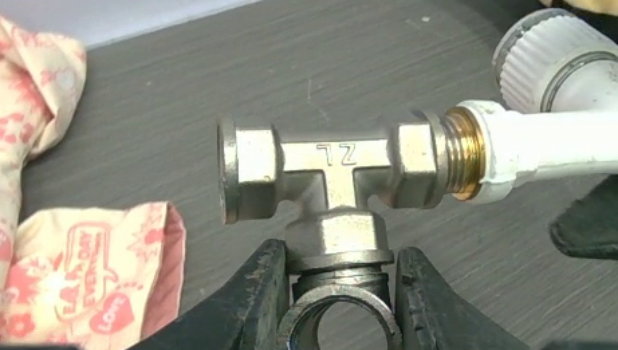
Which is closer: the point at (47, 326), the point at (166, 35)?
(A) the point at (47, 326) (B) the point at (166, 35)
(A)
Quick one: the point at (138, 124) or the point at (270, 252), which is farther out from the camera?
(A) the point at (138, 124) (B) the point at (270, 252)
(A)
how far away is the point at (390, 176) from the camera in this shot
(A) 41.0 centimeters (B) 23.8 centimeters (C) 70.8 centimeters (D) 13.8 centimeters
(D)
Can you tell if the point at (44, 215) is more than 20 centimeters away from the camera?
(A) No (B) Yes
(B)
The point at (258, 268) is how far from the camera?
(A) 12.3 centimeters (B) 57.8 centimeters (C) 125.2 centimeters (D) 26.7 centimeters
(A)
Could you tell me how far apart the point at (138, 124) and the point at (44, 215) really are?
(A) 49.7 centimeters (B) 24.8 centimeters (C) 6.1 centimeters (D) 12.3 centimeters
(D)
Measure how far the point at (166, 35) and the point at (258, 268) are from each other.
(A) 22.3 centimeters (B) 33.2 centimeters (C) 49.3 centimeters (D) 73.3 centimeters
(C)
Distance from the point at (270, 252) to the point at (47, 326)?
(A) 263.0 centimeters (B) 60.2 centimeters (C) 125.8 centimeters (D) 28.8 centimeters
(D)
